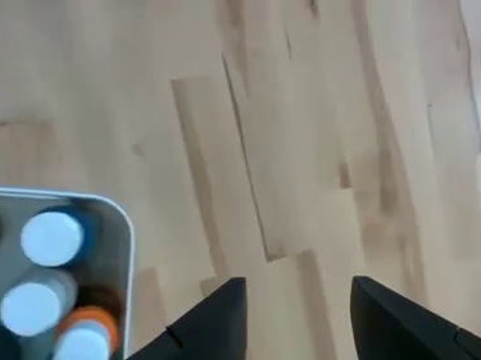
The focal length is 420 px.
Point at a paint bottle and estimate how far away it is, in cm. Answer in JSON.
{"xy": [37, 301], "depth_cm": 20.7}
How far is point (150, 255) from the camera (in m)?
0.320
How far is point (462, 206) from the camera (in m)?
0.397
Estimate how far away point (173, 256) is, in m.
0.325
